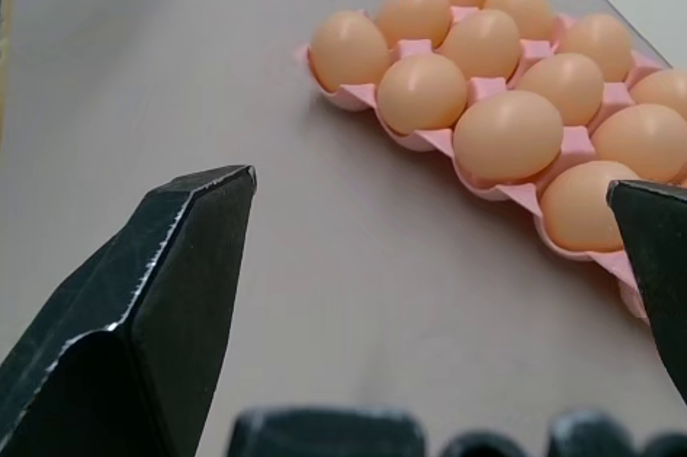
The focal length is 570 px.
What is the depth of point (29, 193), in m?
0.26
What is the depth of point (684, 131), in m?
0.26
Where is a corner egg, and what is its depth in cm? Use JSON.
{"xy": [423, 89], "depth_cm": 26.2}
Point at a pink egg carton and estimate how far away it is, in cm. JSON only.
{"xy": [355, 97], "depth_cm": 27.9}
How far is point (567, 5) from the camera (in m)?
0.41
